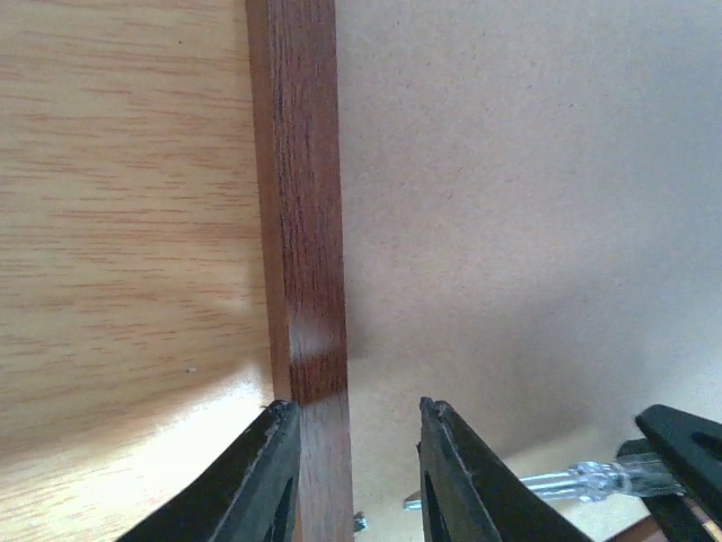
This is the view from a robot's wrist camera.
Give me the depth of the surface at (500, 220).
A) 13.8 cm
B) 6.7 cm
A) 13.8 cm
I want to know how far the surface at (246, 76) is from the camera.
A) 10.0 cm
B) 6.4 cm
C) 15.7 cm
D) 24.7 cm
A) 10.0 cm
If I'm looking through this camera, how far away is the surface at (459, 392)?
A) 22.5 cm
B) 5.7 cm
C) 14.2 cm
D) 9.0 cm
C) 14.2 cm
